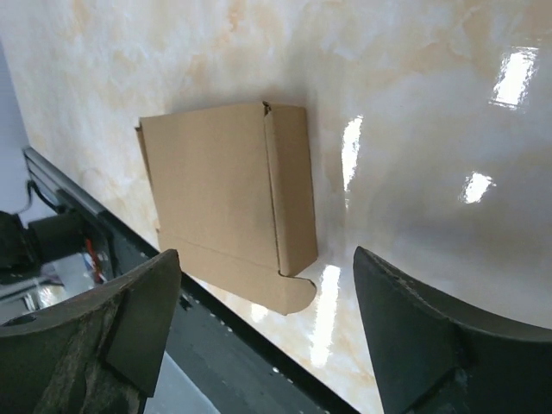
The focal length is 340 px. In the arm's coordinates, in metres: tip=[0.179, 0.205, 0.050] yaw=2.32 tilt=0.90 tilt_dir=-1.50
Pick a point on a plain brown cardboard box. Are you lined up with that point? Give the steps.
Plain brown cardboard box: at (228, 167)
Spot straight below the gripper: (325, 228)
Offset right in the image ≈ -0.044 m
Offset up in the image ≈ 0.030 m
Image right, in the arm's axes = (cos(yaw), sin(yaw)) = (cos(2.32), sin(2.32)) = (-0.681, 0.732)
Image up, in the arm's axes = (-sin(yaw), cos(yaw)) = (-0.732, -0.681)
Move = offset right × image right + offset up × image up = -0.044 × (-0.681, 0.732) + 0.030 × (-0.732, -0.681) = (0.008, -0.053) m
Target = tip + move = (0.179, 0.205) + (0.008, -0.053) = (0.187, 0.152) m
Distance to move = √(0.008² + (-0.053)²) = 0.054 m
Lined up (within 0.02 m)? 0.054 ≥ 0.02, so no
